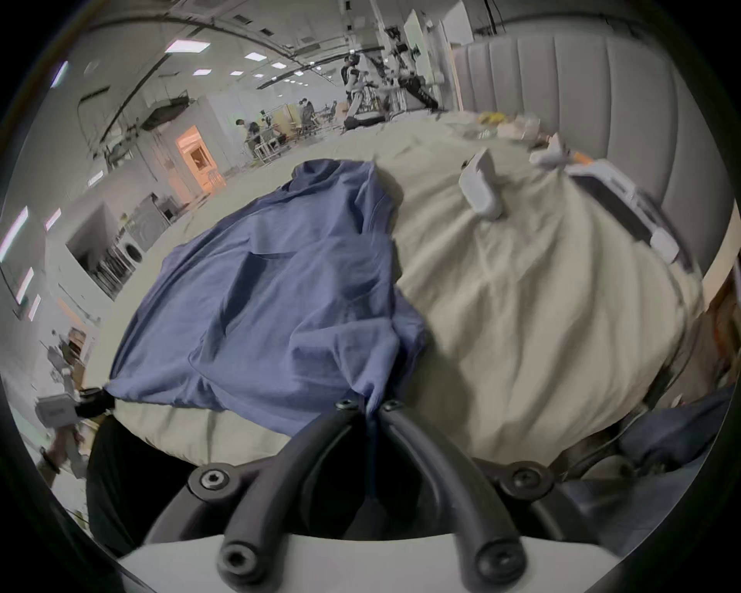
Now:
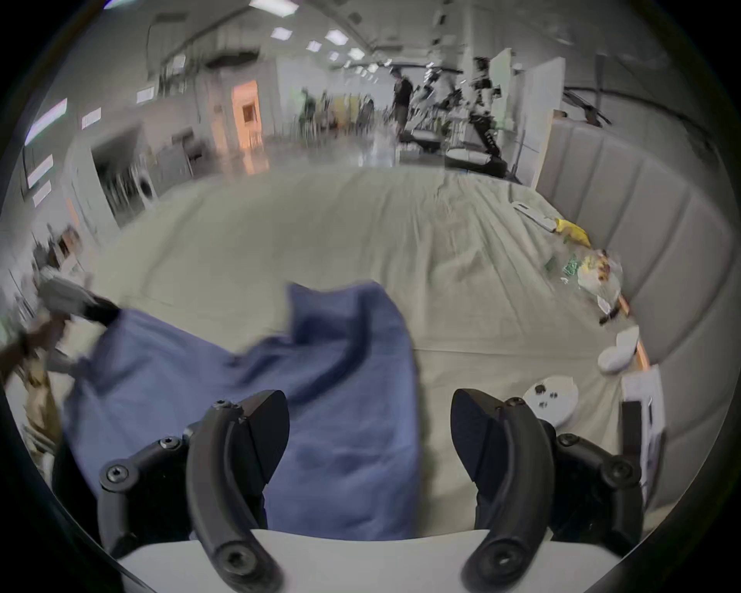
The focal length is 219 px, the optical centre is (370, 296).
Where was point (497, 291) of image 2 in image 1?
[424, 153]
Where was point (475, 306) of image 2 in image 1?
[408, 162]
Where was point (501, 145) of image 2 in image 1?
[439, 98]
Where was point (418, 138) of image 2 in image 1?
[362, 119]
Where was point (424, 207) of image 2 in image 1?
[367, 143]
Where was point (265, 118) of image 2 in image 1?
[216, 156]
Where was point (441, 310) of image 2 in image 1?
[385, 169]
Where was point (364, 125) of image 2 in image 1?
[310, 127]
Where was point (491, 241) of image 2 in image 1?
[419, 139]
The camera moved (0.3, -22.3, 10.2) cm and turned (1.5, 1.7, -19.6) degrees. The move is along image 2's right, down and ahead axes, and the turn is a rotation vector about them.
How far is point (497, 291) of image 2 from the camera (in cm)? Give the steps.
Match in image 1: (424, 153)
Lens distortion: too large to triangulate
Depth by eye: about 28.9 cm
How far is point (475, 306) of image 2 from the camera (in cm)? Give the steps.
Match in image 1: (408, 162)
Lens distortion: too large to triangulate
Depth by eye: about 27.1 cm
